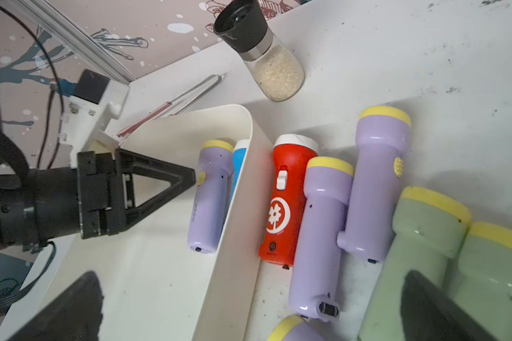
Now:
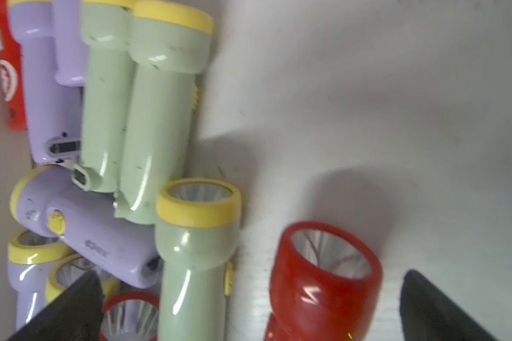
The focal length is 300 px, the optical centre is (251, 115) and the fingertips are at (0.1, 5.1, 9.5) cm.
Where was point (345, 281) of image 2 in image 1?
out of view
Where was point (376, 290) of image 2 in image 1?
out of view
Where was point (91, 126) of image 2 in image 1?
[383, 311]
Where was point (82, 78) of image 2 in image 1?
[367, 252]
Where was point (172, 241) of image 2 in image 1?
out of view
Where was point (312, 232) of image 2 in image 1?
out of view
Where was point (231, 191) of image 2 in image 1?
out of view
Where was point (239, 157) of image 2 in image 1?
out of view
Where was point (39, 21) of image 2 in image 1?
[334, 186]
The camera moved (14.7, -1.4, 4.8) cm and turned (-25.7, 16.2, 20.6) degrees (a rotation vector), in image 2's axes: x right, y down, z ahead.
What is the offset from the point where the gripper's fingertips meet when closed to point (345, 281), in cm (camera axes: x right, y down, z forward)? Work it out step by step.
Same point in image 1: out of view, so can't triangulate
Depth ≈ 11.3 cm
Right of the camera ≈ 3.5 cm
Down from the camera ≈ 5.8 cm
Offset = (right, down, depth) - fingertips = (3.5, 5.8, 11.3) - (0.1, 5.1, 9.5) = (3.4, 0.7, 1.8) cm
If I closed now, would that point be between the fingertips? maybe
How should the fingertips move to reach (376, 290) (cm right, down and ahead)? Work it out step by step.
Same point in image 1: out of view, so can't triangulate
Depth ≈ 11.7 cm
Right of the camera ≈ 4.9 cm
Down from the camera ≈ 6.4 cm
Offset = (right, down, depth) - fingertips = (4.9, 6.4, 11.7) - (0.1, 5.1, 9.5) = (4.8, 1.3, 2.2) cm
If I closed now, would that point be between the fingertips? no
